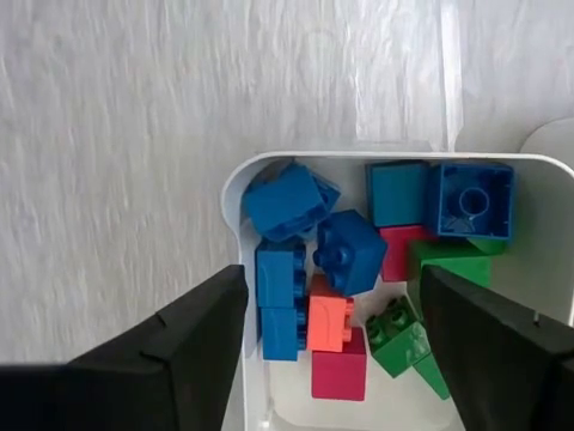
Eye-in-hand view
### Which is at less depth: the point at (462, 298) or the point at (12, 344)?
point at (462, 298)

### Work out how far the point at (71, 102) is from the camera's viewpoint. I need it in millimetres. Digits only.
235

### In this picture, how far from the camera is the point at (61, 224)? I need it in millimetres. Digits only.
252

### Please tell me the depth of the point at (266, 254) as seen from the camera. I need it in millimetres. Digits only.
198

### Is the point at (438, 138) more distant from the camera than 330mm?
No

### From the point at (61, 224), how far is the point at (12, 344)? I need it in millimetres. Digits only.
100

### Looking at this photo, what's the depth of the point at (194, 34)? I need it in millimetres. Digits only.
219

